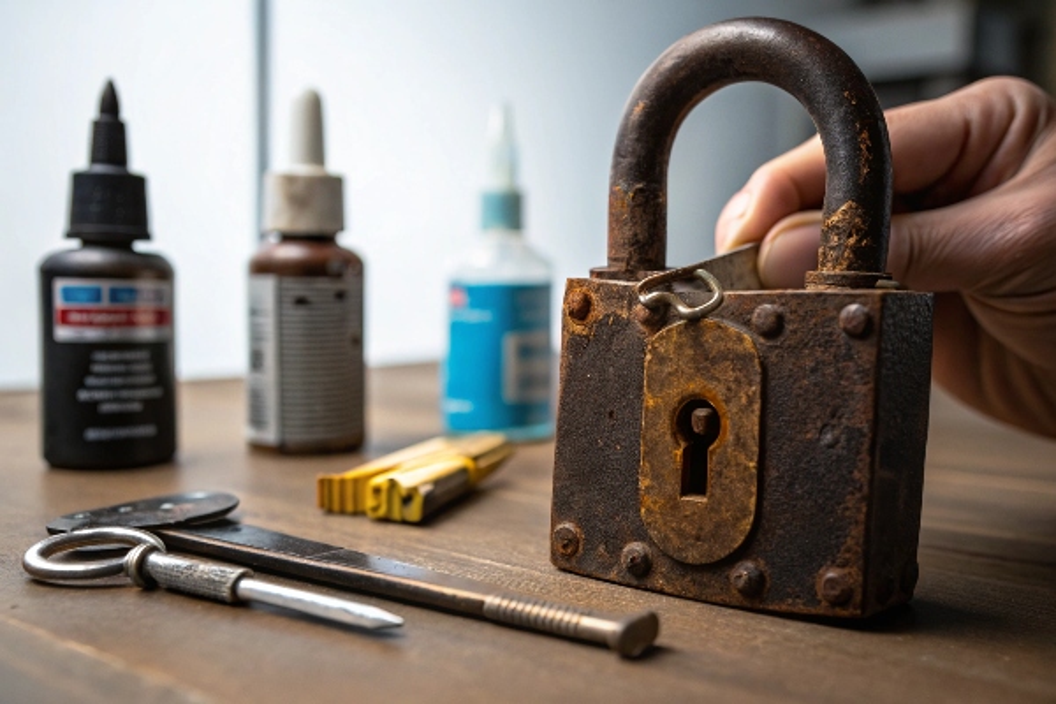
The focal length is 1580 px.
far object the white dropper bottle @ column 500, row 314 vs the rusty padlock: the white dropper bottle
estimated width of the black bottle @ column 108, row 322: 0.034 m
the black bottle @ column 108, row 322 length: 0.099 m
